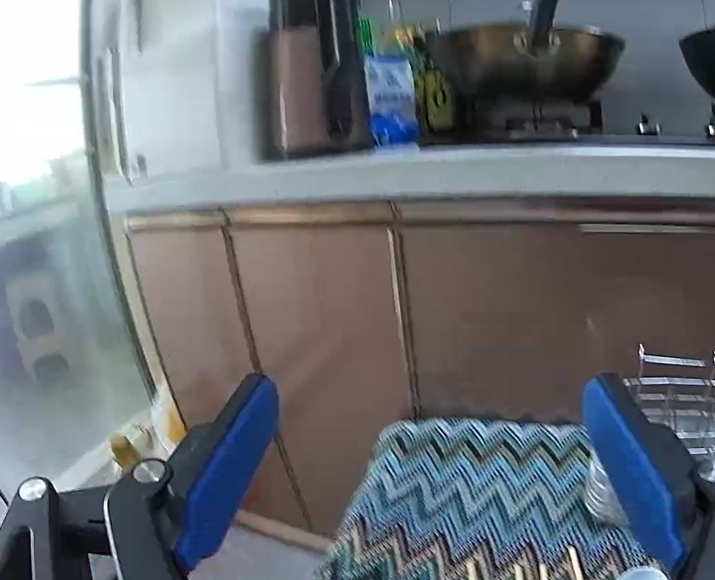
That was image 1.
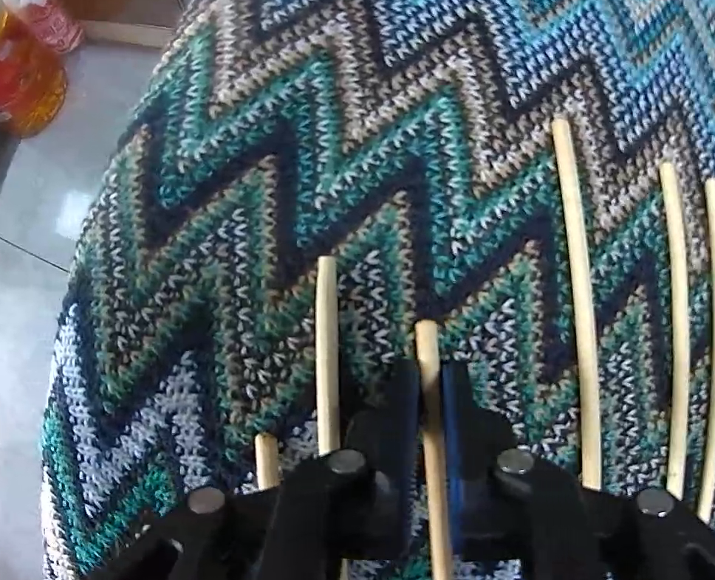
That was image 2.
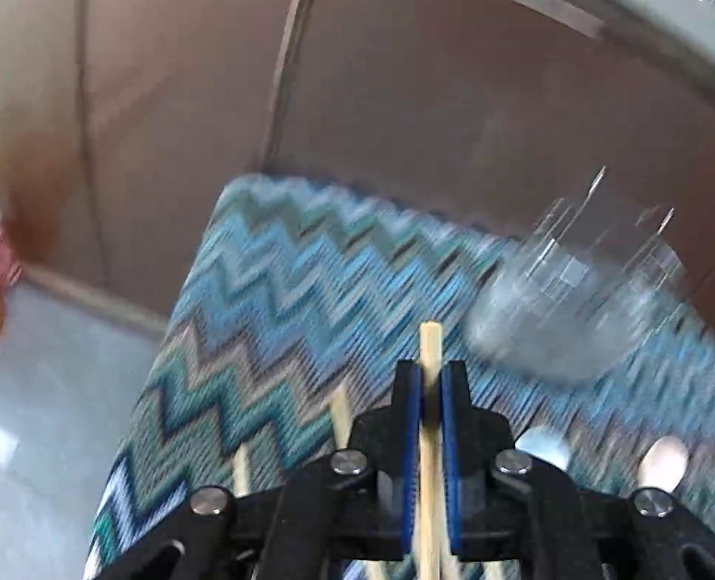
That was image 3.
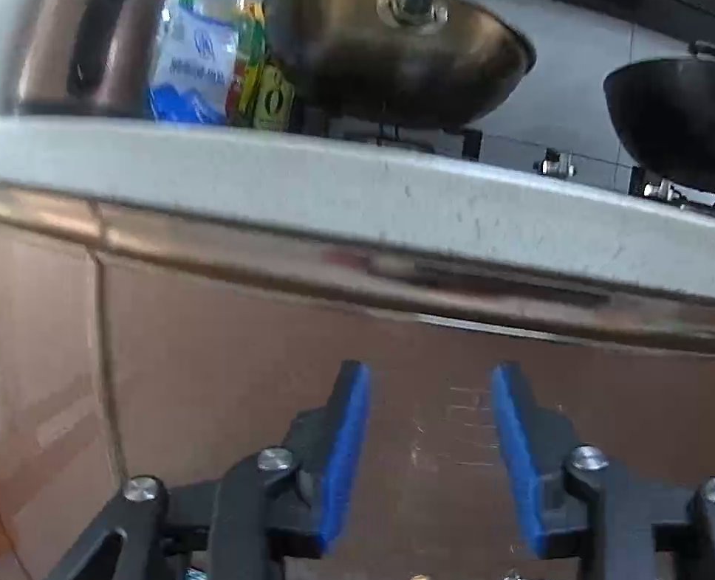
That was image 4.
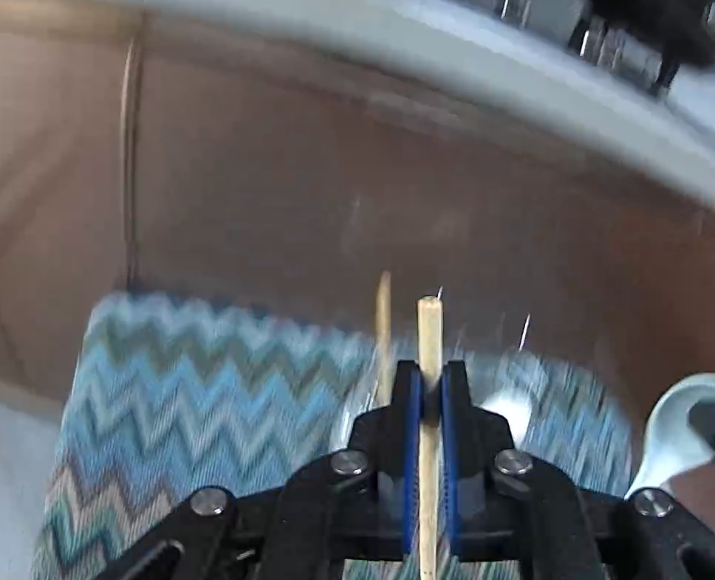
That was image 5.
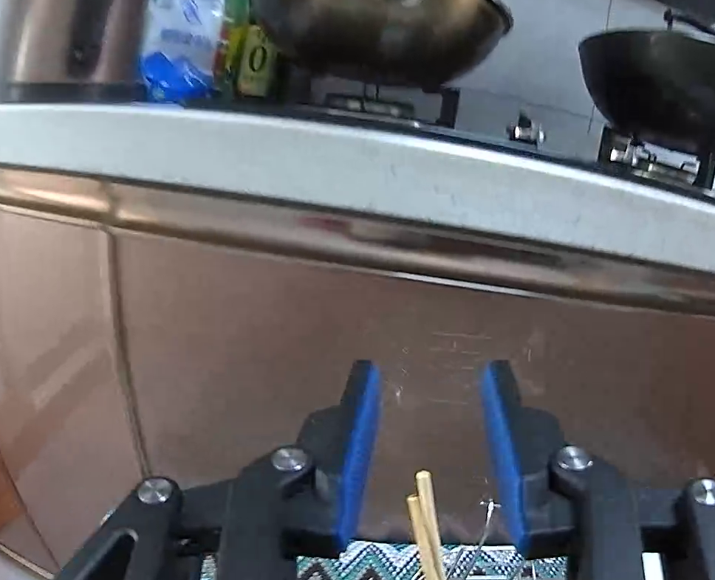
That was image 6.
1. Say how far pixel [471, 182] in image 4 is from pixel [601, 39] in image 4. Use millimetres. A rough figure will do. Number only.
734
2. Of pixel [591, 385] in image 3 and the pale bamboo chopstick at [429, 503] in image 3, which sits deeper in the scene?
pixel [591, 385] in image 3
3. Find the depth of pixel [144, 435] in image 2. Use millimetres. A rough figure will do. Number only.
124
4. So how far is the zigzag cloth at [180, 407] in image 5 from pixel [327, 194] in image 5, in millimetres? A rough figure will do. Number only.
234
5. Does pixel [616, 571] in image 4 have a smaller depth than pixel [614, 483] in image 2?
yes
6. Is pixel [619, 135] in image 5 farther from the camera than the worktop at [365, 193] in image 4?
yes
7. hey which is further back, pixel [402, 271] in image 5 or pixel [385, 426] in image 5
pixel [402, 271] in image 5
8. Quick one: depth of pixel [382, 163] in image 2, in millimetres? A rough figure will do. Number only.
130
